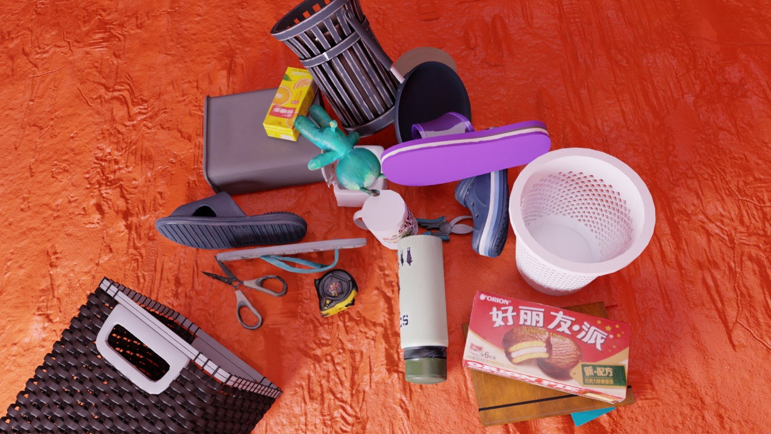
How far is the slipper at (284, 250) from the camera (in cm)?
96.0
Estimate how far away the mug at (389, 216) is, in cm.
94.8
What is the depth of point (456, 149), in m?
0.856
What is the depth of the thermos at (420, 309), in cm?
89.3
